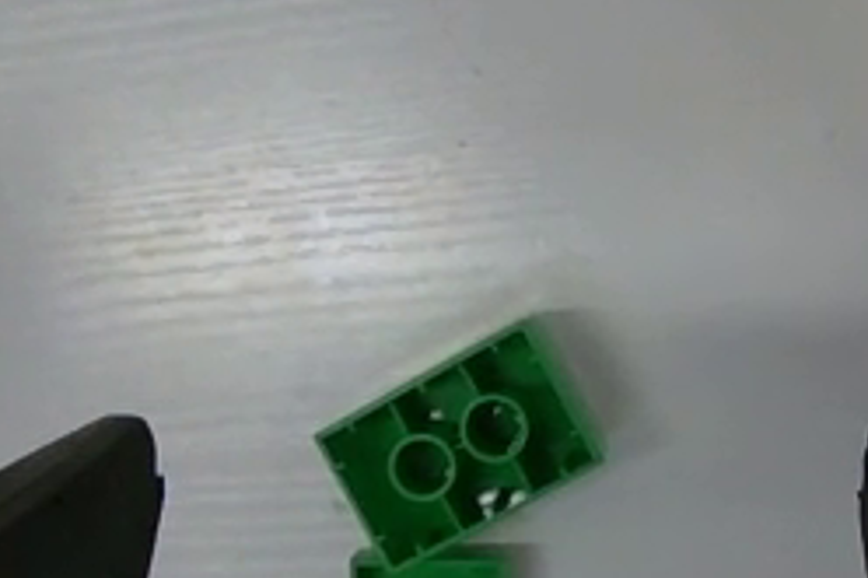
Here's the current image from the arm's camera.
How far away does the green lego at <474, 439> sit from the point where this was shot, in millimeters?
about 266 millimeters
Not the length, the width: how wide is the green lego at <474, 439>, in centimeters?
about 3.1 centimeters
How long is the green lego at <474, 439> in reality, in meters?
about 0.049 meters
